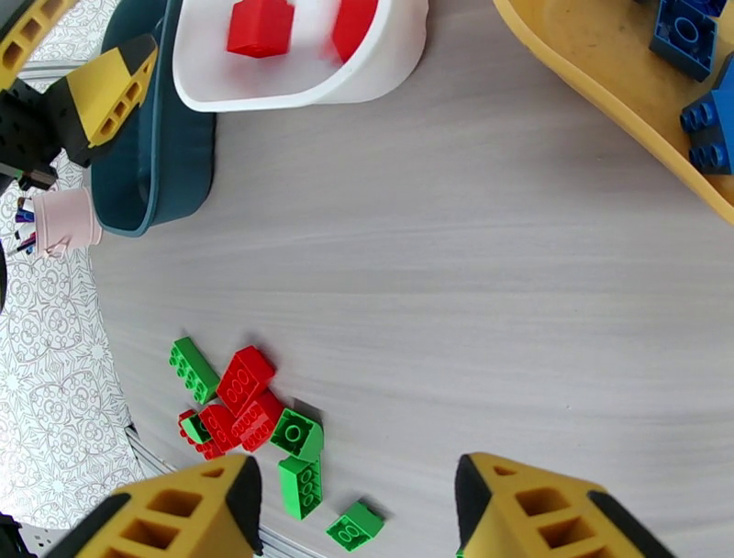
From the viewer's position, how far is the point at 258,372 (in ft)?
0.940

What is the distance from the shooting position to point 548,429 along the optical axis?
0.191 m

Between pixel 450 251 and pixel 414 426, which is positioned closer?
pixel 450 251

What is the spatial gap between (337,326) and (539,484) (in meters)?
0.195

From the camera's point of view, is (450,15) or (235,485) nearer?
(235,485)

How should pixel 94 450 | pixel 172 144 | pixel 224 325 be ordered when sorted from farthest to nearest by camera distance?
pixel 94 450 > pixel 224 325 > pixel 172 144

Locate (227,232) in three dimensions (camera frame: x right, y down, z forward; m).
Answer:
(-0.111, -0.040, 0.295)

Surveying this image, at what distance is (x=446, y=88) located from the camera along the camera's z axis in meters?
0.181

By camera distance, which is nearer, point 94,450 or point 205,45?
point 205,45

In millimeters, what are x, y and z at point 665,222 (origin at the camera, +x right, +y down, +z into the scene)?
(142, -28, 137)

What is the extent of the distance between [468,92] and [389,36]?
0.197 feet

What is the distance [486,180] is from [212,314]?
261 millimetres

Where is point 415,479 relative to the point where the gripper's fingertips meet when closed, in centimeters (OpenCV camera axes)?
(3.3, 9.2, 16.0)

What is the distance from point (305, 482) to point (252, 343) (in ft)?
0.405

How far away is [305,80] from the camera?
22.1 centimetres

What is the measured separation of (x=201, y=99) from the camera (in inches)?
7.45

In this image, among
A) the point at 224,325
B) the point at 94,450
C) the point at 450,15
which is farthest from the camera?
the point at 94,450

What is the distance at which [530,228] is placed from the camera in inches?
6.95

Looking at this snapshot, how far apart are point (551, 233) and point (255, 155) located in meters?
0.204

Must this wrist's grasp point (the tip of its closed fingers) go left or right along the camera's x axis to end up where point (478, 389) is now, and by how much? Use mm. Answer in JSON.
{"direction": "right", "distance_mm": 62}

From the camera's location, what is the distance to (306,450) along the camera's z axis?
0.891 feet

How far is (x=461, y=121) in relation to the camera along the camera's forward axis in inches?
7.16

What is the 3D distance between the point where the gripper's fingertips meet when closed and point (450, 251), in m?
0.137

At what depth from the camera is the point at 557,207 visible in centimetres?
16.7

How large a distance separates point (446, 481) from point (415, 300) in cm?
13.0

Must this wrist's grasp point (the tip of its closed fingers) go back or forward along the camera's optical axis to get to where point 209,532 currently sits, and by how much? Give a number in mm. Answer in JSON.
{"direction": "back", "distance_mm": 34}

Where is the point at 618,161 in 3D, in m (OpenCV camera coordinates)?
(0.119, -0.057, 0.144)
